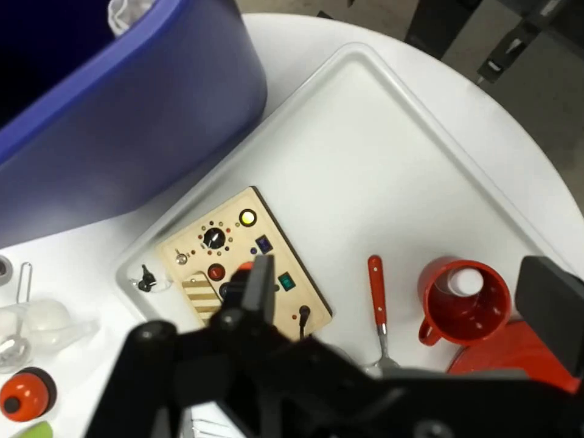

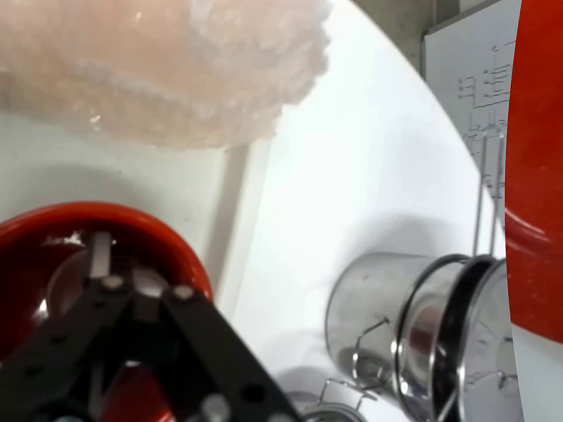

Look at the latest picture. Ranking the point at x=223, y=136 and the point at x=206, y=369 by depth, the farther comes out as the point at x=223, y=136.
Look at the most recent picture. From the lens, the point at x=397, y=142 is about 255 millimetres away.
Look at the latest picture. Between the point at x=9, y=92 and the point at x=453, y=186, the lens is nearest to the point at x=9, y=92.
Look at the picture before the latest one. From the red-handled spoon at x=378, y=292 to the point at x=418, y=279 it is 54 millimetres.
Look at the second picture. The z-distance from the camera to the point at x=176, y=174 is 230 millimetres.
